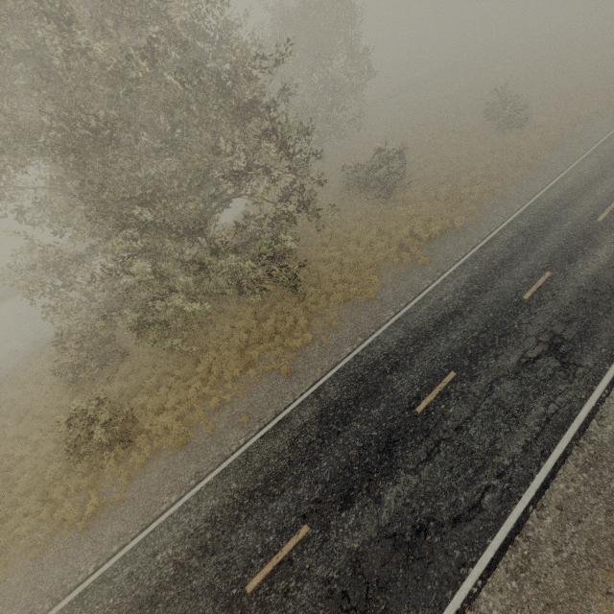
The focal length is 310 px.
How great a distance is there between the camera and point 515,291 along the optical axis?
1393cm

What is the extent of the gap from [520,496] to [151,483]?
40.8 feet

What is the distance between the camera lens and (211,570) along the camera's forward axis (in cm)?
905

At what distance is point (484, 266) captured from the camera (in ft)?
51.4

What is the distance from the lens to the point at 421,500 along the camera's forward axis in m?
9.10

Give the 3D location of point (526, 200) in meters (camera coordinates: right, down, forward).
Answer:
(13.82, -6.75, 19.36)

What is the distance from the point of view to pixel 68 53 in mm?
8156

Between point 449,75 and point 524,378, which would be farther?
point 449,75

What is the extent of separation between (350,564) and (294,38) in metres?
31.0

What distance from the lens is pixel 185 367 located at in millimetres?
15195

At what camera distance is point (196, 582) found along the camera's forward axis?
8922 mm

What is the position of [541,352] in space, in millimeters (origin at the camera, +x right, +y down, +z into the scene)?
(8829, 1715, 11555)

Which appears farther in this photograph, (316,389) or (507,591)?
(316,389)

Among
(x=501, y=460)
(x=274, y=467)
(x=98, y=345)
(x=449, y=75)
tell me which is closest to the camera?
(x=501, y=460)

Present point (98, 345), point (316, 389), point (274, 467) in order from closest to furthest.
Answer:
point (274, 467)
point (316, 389)
point (98, 345)

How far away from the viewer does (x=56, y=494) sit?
12.0m

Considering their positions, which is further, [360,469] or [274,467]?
[274,467]

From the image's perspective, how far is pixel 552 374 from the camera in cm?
1090

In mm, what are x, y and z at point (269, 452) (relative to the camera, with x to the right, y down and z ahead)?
(-1393, 5341, 11281)
